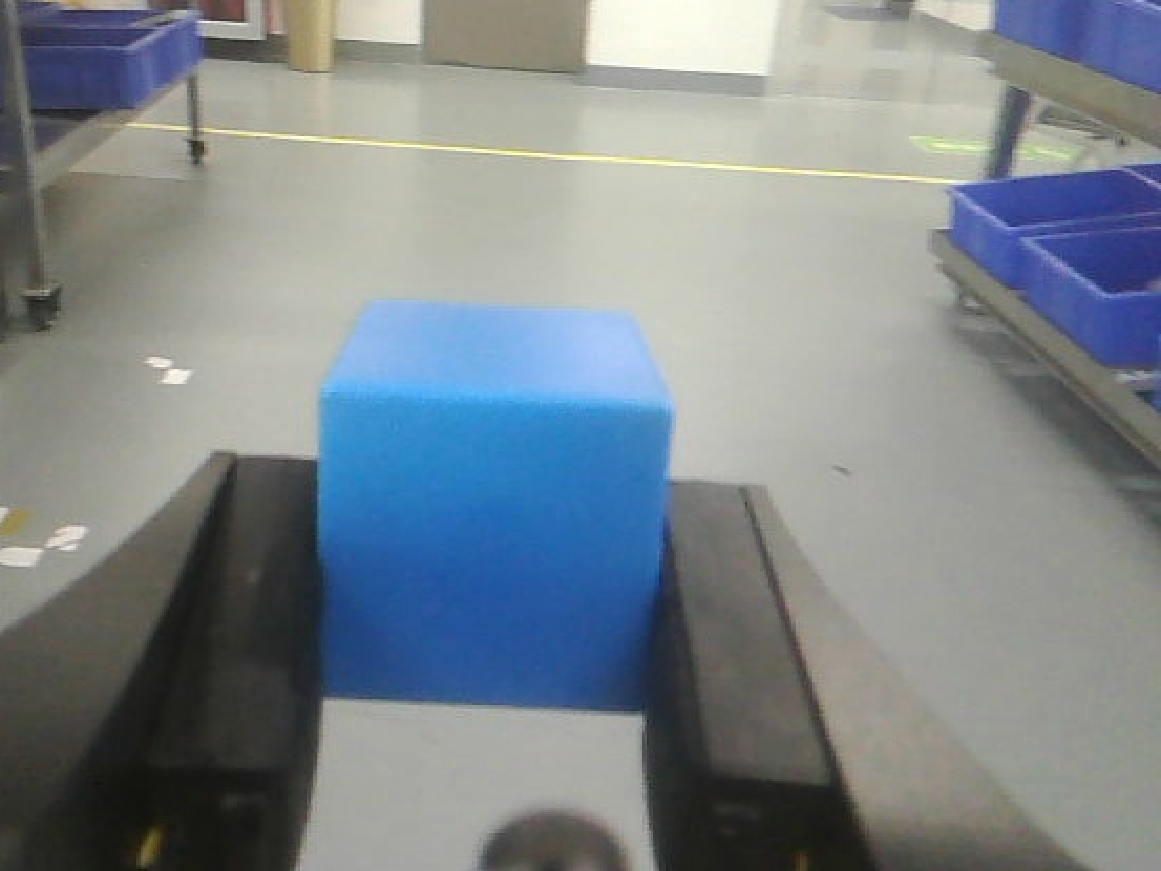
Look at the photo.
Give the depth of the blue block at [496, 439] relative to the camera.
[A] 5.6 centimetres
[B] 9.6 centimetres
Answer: B
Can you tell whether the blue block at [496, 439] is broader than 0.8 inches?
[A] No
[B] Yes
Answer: B
